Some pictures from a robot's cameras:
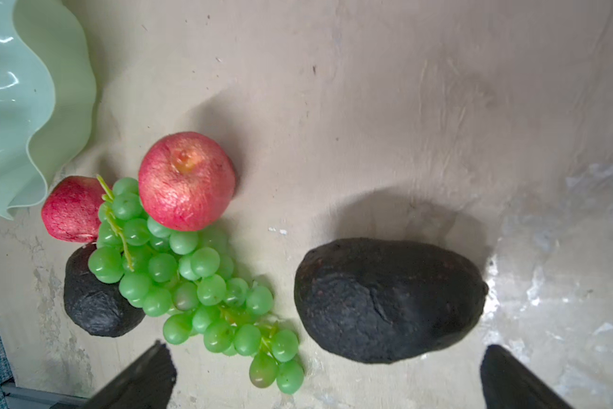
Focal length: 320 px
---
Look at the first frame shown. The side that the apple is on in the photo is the left.
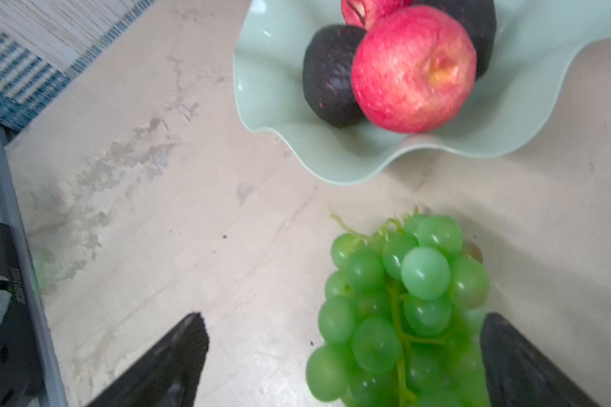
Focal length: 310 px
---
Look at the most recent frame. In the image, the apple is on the right.
